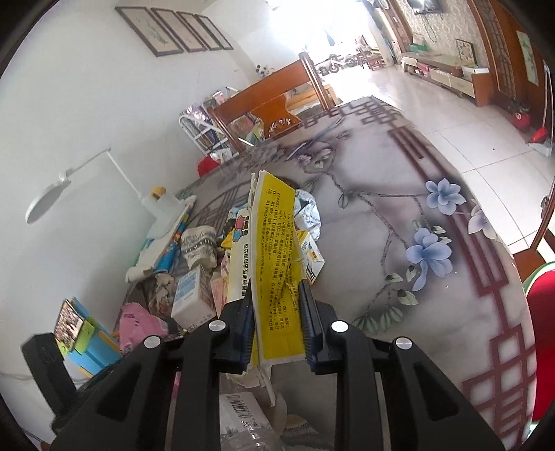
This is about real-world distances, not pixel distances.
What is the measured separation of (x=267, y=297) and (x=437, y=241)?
0.199 metres

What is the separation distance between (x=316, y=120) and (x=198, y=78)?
4.614 ft

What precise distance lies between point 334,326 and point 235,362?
4.0 cm

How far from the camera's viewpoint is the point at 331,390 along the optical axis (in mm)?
156

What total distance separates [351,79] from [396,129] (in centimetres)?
430.1

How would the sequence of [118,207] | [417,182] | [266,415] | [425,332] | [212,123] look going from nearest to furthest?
[425,332], [266,415], [417,182], [118,207], [212,123]

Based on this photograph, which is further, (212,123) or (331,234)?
(212,123)

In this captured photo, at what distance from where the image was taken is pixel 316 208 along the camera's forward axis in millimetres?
305

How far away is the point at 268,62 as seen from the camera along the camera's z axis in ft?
8.857

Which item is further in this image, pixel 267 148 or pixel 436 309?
pixel 267 148

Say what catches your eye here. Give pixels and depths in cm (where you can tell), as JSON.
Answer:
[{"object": "red stool", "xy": [545, 340]}, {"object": "white box", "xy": [193, 298], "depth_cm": 24.8}, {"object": "wooden chair", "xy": [271, 101], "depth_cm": 63.3}]

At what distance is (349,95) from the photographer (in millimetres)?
2654

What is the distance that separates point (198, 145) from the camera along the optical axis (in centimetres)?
111.8

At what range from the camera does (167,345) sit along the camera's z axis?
6.9 centimetres

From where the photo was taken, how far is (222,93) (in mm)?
1430

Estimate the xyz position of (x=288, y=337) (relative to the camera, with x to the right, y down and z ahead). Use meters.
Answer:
(0.006, 0.055, 0.104)

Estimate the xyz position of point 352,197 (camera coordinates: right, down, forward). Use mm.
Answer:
(111, -54, 301)

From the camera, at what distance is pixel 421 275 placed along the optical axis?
0.584ft
